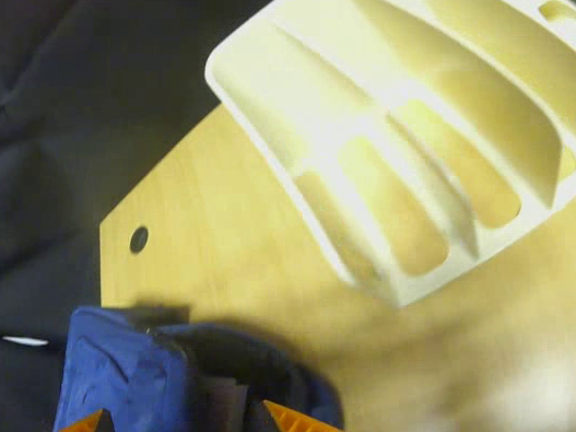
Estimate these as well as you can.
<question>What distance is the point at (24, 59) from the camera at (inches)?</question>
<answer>Its depth is about 11.9 inches.</answer>
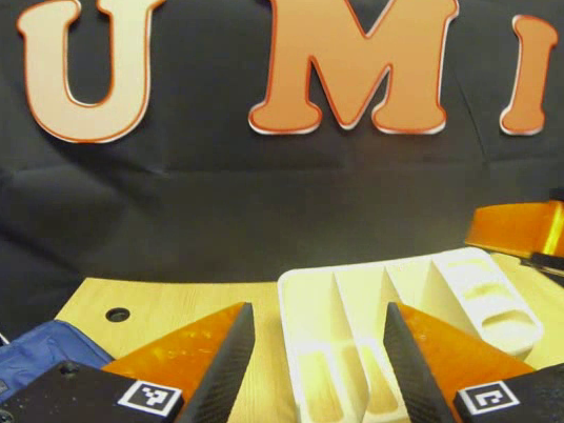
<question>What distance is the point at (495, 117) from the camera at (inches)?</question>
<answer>Its depth is about 22.7 inches.</answer>
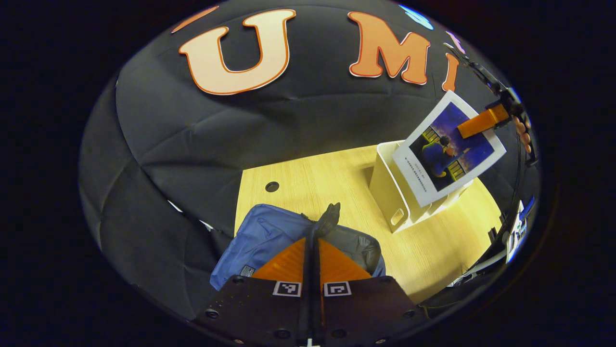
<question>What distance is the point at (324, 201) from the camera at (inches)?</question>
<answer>Its depth is about 20.9 inches.</answer>
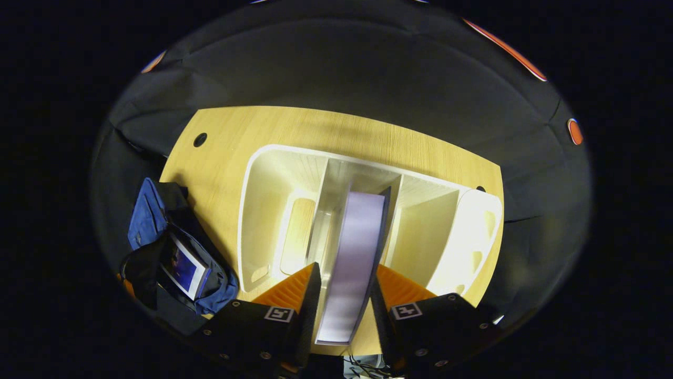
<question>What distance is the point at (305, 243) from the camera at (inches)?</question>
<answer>Its depth is about 12.6 inches.</answer>
